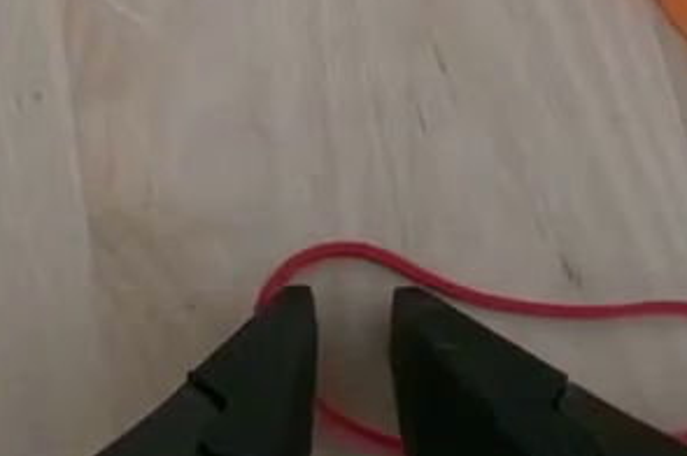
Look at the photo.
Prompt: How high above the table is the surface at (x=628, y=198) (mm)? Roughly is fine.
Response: 0

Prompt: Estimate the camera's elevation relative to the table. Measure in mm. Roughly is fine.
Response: 112

